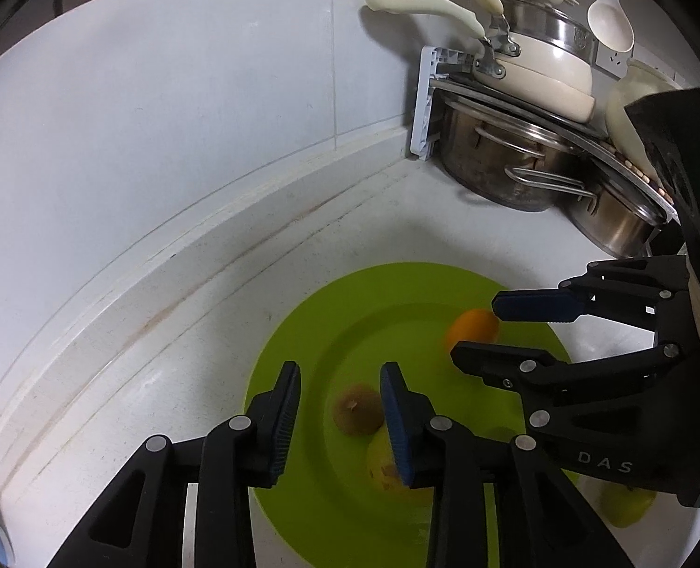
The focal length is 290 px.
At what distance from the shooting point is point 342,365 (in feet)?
0.574

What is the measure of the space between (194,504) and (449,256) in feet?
0.907

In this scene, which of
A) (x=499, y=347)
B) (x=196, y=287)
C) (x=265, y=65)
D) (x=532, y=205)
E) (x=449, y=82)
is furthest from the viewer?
(x=532, y=205)

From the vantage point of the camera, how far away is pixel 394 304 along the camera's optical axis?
197 millimetres

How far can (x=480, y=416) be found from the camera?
153 mm

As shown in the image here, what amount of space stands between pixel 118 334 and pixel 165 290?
0.055 m

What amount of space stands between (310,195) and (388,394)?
0.223 metres

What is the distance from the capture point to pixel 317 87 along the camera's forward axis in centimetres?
22.0

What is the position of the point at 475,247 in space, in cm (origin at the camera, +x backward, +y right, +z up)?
(-26.1, 12.2, 3.7)

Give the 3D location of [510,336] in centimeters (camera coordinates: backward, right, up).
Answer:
(-18.2, 11.6, -3.6)

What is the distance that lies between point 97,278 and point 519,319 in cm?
28.3

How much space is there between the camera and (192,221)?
19.8 cm

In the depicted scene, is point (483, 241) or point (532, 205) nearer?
point (483, 241)

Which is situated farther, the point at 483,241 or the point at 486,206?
the point at 486,206

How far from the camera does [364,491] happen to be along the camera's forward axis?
0.125 metres

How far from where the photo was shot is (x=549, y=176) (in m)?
0.241

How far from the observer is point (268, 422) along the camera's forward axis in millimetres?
73

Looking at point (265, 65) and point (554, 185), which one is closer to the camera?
point (265, 65)

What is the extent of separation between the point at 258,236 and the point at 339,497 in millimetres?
217

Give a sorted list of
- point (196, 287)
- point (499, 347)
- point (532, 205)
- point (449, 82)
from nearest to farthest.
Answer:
point (499, 347)
point (196, 287)
point (449, 82)
point (532, 205)

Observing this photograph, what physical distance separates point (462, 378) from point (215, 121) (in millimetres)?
249

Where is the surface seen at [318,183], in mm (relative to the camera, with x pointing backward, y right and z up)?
(-276, -31, 101)

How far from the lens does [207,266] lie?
218mm
